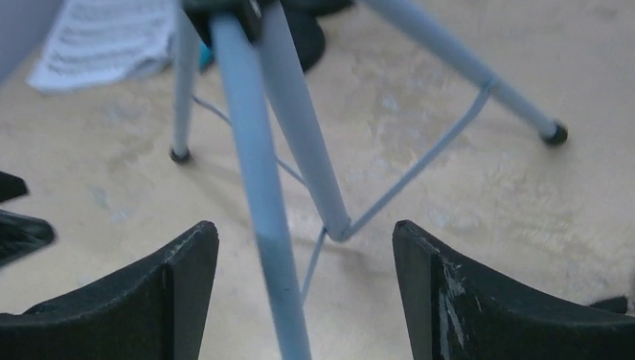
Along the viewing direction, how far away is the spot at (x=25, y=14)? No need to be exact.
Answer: approximately 62 cm
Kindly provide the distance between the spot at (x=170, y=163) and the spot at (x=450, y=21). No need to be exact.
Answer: approximately 34 cm
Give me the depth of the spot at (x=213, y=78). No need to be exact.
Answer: approximately 49 cm
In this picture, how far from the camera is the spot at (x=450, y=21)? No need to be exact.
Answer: approximately 46 cm
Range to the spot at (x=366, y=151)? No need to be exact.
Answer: approximately 39 cm
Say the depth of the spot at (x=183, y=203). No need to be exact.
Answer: approximately 41 cm
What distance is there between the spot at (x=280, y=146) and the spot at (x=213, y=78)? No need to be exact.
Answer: approximately 14 cm
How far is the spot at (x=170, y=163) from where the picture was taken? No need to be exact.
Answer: approximately 44 cm
